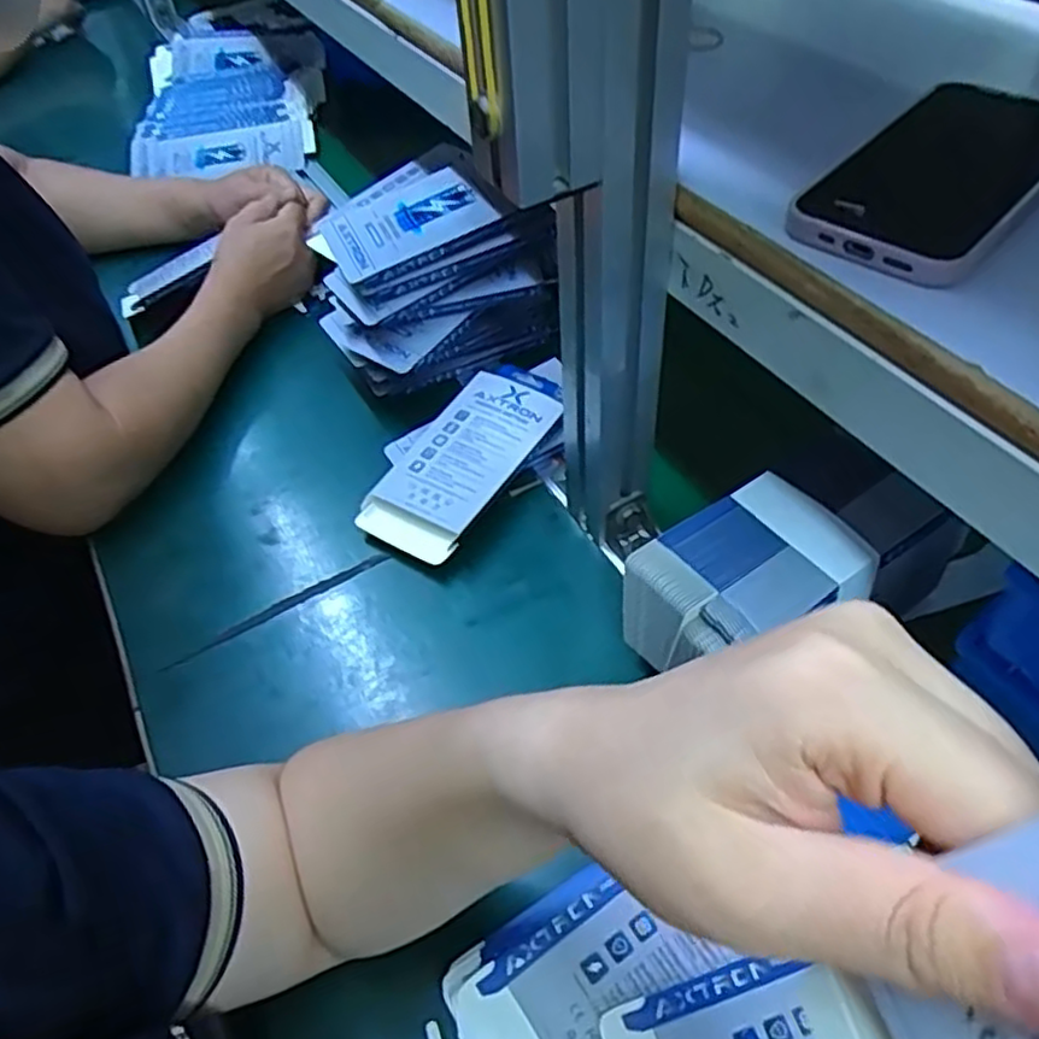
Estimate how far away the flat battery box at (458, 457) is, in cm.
56.4
